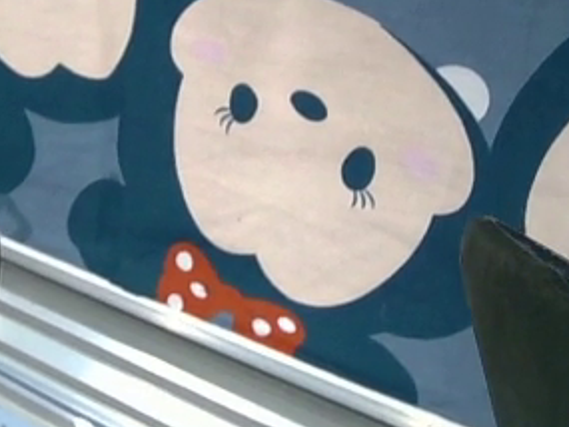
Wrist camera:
Q: Between the surface at <30, 8> and the surface at <192, 214>, what's the distance in metres?
A: 0.125 m
Q: Given 0.9 m, is the surface at <76, 138> nearer the camera than that? (Y/N)
A: Y
Q: what's the real distance the surface at <282, 284> to the surface at <96, 248>
(Unit: metres)
A: 0.109 m
Q: Check whether the distance from the camera to the surface at <192, 214> exceeds 0.78 m. (Y/N)
A: N
